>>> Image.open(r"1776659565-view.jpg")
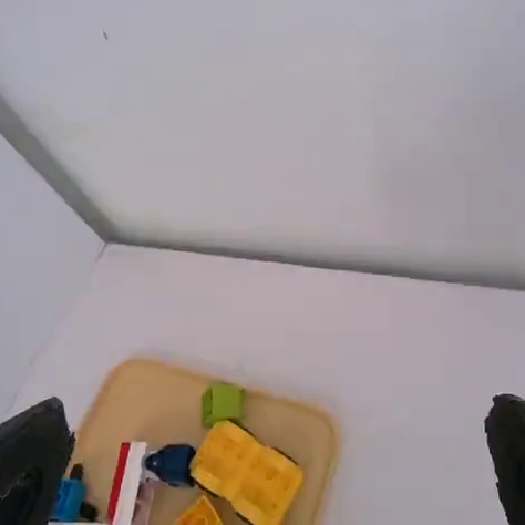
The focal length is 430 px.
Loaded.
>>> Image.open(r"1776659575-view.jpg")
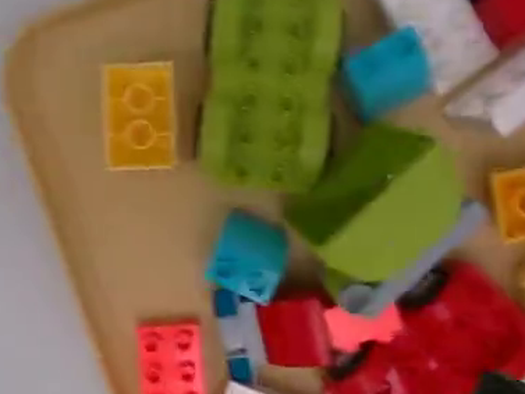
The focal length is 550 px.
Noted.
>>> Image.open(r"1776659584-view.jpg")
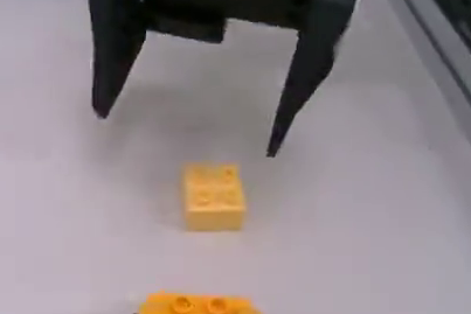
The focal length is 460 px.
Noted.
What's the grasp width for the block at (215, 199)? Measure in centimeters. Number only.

3.6

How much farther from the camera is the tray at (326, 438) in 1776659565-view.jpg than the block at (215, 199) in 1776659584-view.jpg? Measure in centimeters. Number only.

13.3

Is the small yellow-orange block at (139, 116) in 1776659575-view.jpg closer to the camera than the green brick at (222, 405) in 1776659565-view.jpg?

yes

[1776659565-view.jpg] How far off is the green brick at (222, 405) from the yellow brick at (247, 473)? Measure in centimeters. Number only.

7.0

